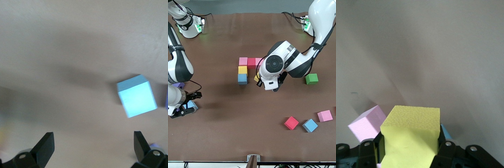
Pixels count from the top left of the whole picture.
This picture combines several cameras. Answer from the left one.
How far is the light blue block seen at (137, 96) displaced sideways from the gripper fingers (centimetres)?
Right: 7.8 centimetres

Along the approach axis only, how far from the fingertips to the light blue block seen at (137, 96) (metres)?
~0.105 metres

